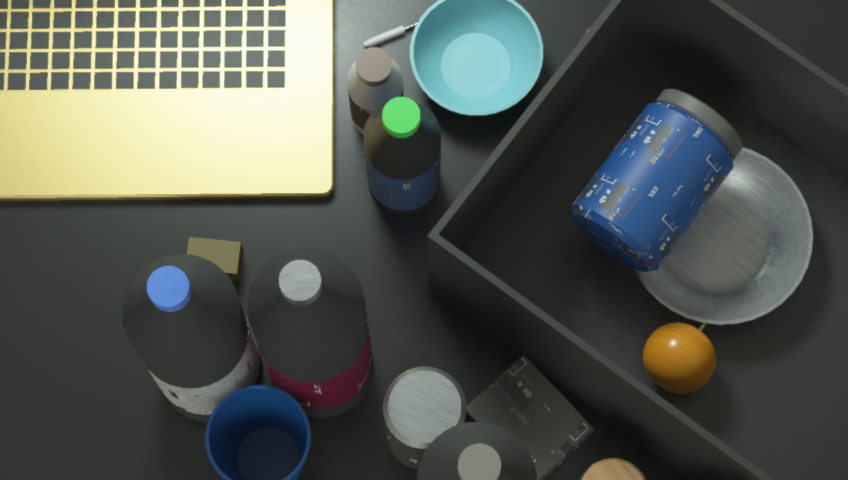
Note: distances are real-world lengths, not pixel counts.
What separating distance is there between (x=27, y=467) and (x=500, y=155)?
1.588ft

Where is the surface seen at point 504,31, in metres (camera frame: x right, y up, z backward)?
(0.071, 0.184, -1.858)

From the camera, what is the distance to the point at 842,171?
5.955 ft

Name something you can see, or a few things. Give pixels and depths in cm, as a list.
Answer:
- bottle (403, 156): 168.9 cm
- can (420, 411): 165.9 cm

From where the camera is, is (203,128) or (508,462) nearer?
(508,462)

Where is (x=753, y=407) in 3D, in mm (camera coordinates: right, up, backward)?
(279, -142, -1779)

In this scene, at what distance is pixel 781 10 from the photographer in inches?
73.79

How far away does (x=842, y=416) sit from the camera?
1.777 m

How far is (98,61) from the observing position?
72.84 inches

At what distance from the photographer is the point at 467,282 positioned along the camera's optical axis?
1.693 meters

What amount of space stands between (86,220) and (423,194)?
0.976ft

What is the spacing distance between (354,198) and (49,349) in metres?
0.292

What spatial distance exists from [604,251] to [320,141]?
0.869 ft

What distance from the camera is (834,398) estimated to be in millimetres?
1781

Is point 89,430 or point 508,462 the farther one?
point 89,430

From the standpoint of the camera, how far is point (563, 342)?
5.402 ft

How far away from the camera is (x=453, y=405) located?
5.446ft

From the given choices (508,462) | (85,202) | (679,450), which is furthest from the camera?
(85,202)
